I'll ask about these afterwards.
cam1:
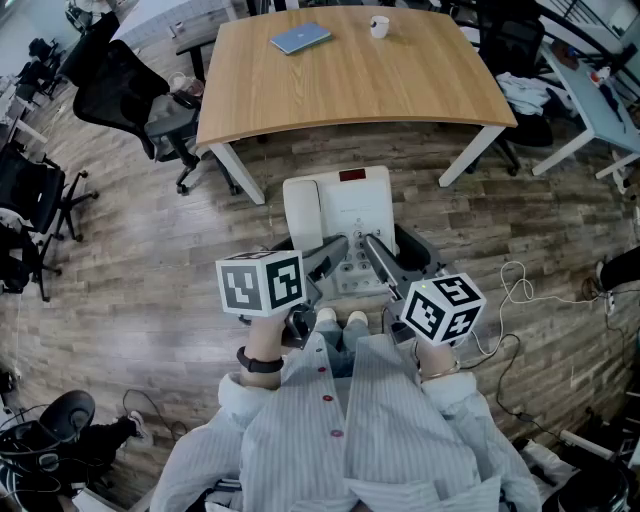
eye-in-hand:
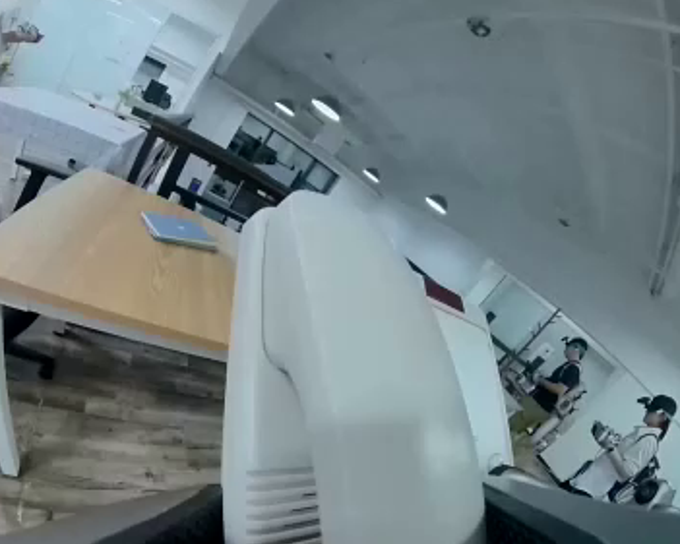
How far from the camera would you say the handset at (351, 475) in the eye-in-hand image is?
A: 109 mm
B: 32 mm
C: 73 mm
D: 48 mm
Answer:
D
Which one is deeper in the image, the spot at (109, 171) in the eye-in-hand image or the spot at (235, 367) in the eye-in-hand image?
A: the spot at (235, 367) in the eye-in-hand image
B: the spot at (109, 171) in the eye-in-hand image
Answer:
B
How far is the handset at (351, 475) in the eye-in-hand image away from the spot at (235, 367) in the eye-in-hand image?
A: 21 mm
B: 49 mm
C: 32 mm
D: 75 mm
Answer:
B
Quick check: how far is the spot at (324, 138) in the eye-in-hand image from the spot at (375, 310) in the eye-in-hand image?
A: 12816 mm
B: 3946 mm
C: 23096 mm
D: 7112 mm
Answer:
D
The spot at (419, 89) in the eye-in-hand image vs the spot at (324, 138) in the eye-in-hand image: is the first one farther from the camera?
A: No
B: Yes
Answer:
A
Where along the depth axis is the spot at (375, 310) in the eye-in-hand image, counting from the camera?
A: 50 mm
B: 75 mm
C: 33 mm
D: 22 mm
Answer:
B
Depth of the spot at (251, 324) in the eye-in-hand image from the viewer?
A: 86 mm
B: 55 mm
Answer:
A
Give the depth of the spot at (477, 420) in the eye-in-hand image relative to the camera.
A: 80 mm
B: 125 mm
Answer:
B
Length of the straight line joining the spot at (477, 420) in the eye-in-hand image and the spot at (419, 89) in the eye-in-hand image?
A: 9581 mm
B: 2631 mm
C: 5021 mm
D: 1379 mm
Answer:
C
